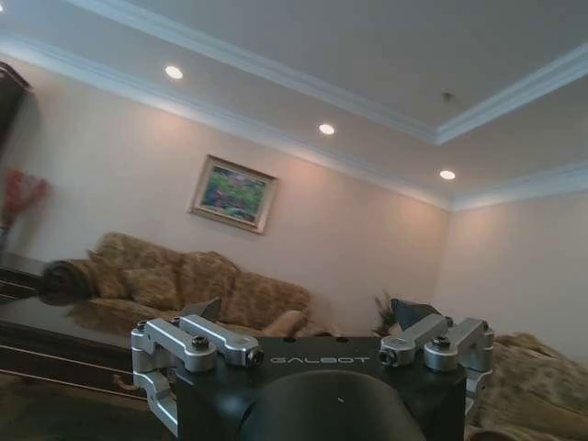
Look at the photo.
**Question:** How far off is the spot at column 428, row 250 from whoever took this picture, in centimeters?
**Answer:** 447 cm from the camera.

**Question:** I'd like the distance from the camera to the spot at column 513, row 276. Give it in centimeters.
**Answer:** Its depth is about 340 cm.

**Question:** Distance from camera to the spot at column 482, row 305: does it exceed 800 cm? Write 1 for yes and 0 for no.
**Answer:** 0

**Question:** how far away is the spot at column 64, row 152 from the camera in this shot
Give it in centimeters.
**Answer:** Around 359 cm.

